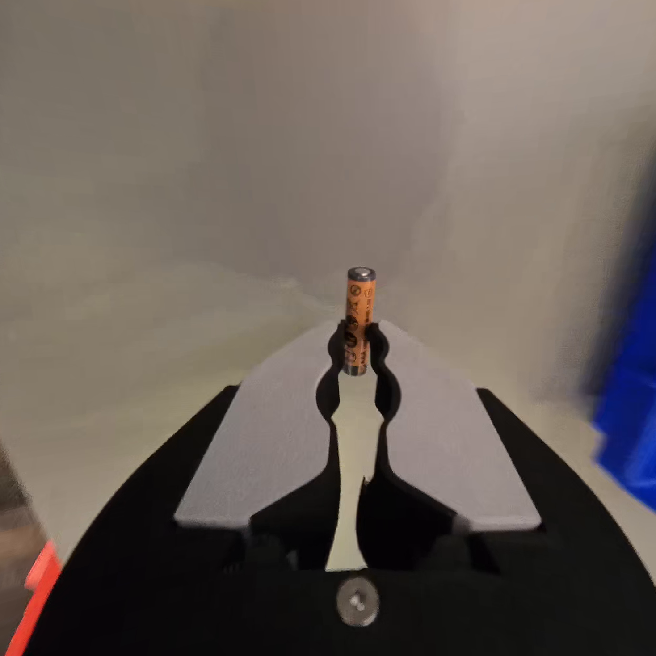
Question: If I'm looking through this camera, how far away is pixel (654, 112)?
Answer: Looks like 0.17 meters.

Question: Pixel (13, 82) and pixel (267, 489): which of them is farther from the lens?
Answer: Pixel (13, 82).

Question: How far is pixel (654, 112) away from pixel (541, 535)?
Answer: The distance is about 0.21 meters.

